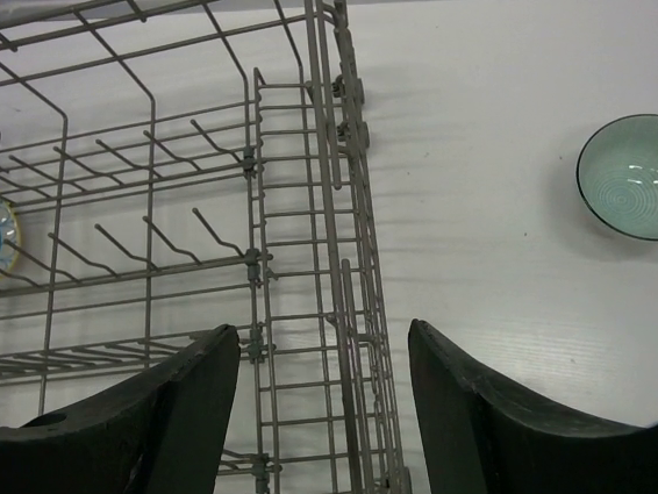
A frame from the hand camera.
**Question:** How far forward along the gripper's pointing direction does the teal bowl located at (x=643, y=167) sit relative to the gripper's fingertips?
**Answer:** around 0.246 metres

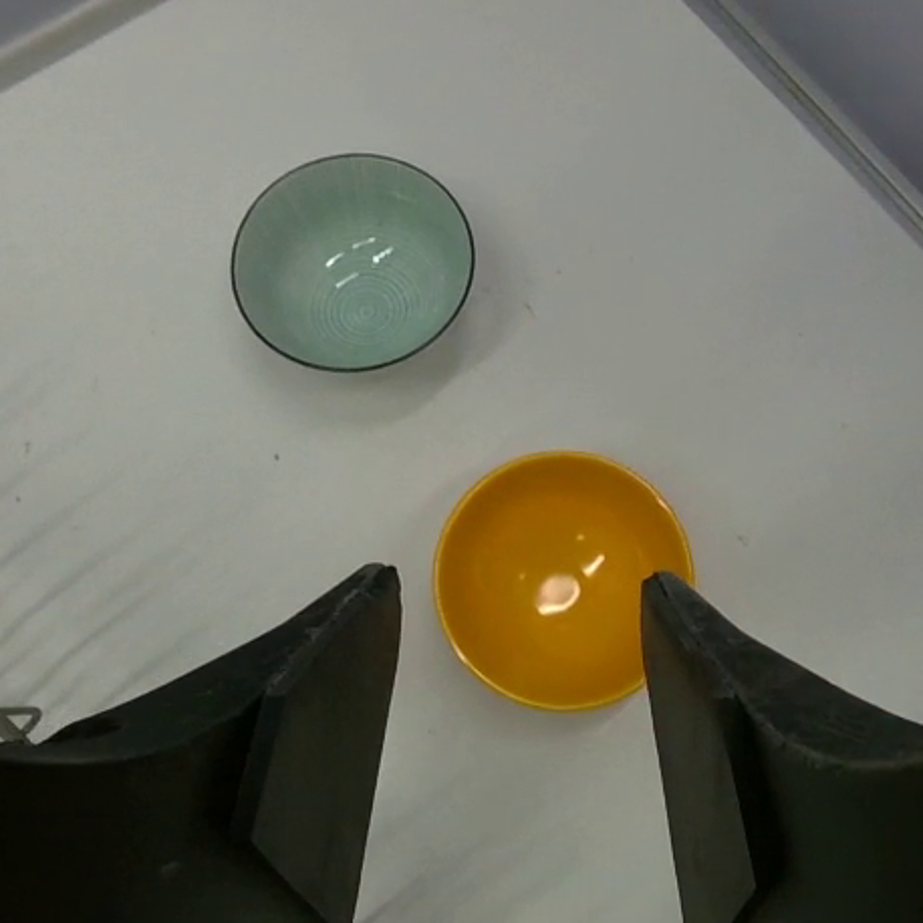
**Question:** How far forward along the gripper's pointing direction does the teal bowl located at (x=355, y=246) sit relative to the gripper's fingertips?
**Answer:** around 0.269 metres

